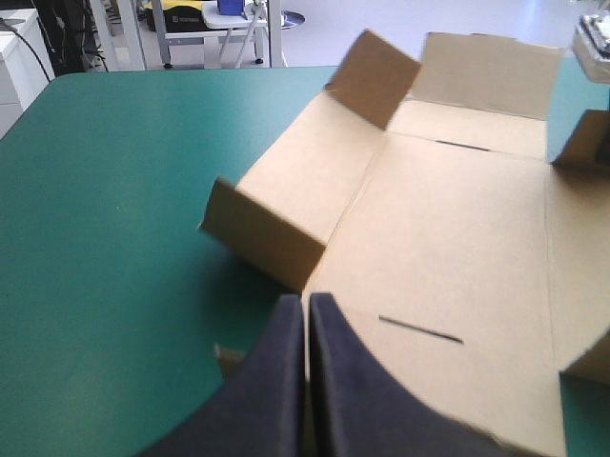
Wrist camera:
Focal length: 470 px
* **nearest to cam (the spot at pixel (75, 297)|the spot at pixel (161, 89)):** The spot at pixel (75, 297).
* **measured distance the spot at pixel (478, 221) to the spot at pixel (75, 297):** 0.343 meters.
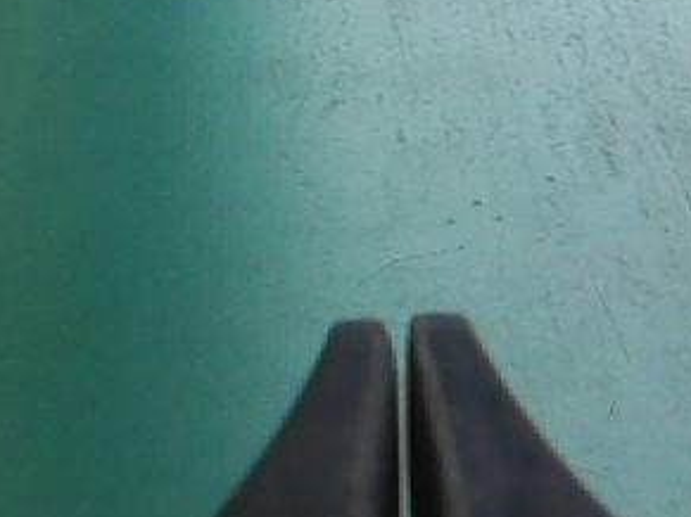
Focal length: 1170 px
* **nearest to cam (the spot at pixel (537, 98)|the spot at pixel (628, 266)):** The spot at pixel (628, 266).
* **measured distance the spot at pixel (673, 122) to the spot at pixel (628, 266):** 0.081 meters.
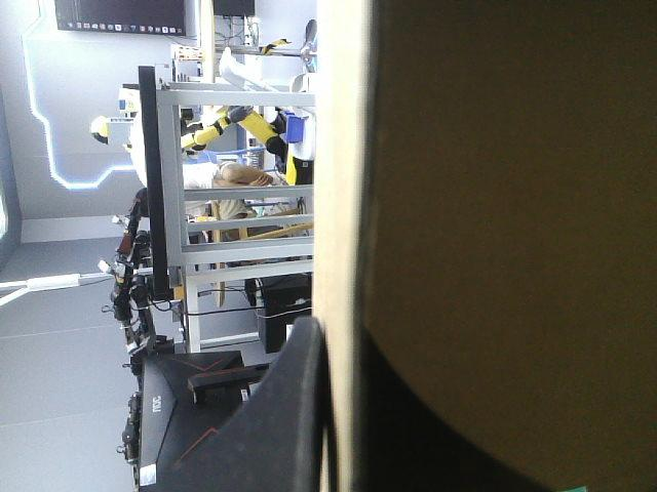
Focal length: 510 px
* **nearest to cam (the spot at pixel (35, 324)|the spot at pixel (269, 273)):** The spot at pixel (269, 273).
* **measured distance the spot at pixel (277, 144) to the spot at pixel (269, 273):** 1.521 meters.
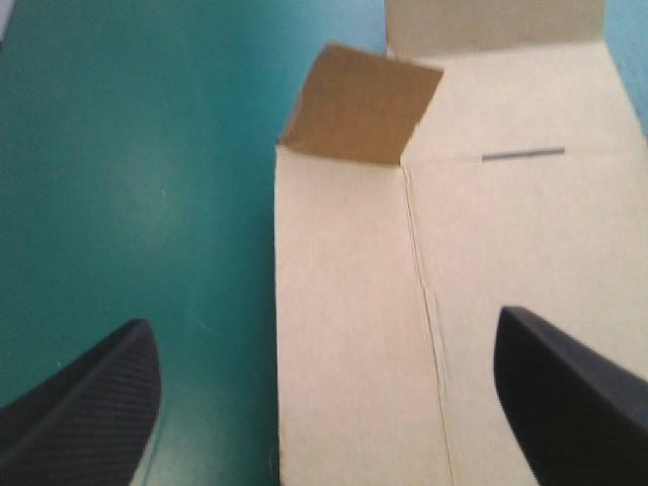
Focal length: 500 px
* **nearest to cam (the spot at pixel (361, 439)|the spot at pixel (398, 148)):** The spot at pixel (361, 439).
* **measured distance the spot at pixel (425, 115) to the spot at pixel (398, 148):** 0.049 meters.
